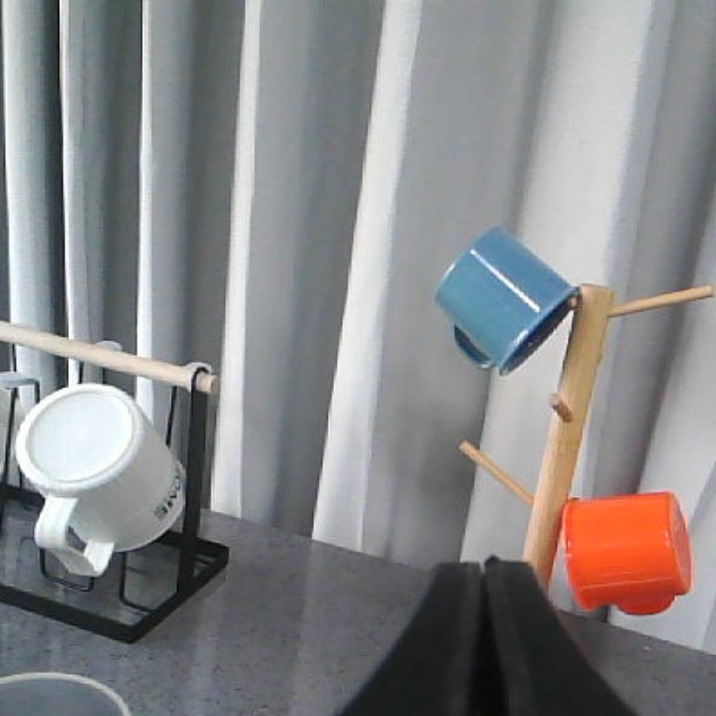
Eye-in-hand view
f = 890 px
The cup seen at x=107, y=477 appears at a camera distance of 54.3 cm.
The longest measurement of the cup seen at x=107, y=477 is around 11.4 cm.
